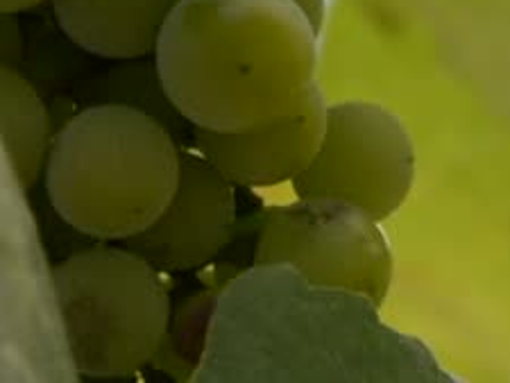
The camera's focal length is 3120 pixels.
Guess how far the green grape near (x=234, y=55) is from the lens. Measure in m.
About 0.277 m
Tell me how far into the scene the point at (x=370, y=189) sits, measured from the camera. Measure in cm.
About 30.2 cm
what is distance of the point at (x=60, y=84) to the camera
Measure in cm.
About 29.3 cm
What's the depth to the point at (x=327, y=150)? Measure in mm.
About 302 mm
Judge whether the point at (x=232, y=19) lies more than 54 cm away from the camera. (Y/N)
N
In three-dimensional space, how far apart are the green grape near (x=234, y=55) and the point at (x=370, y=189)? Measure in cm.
About 3.0 cm
